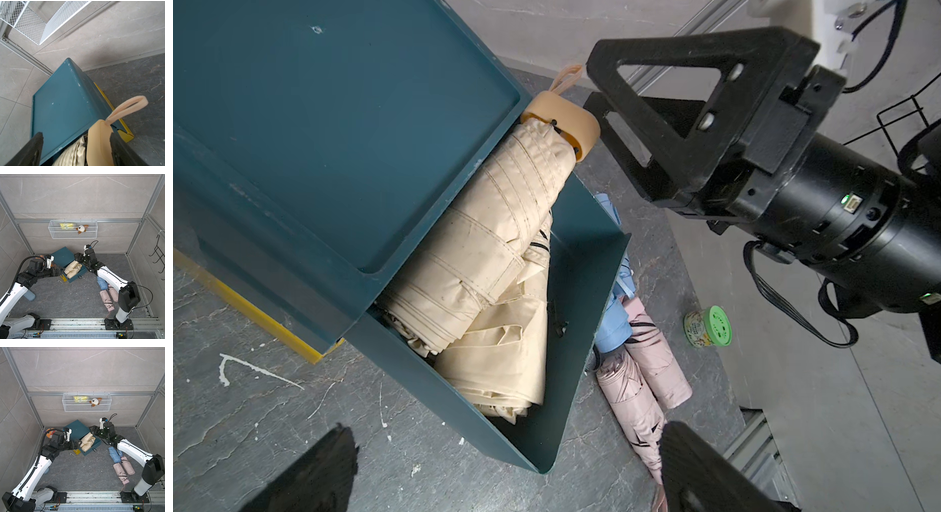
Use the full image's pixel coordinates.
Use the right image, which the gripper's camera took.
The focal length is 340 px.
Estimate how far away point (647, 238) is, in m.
0.675
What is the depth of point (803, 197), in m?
0.161
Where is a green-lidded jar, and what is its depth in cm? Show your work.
Pixel: (707, 327)
Edge pixels: (686, 336), (729, 322)
Apparent span = sqrt((729 - 686)^2 + (336 - 322)^2) = 45 px
True span: about 8.2 cm
Distance from the camera = focal length * true span / apparent span = 340 * 8.2 / 45 = 62.0 cm
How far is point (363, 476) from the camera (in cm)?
30.6
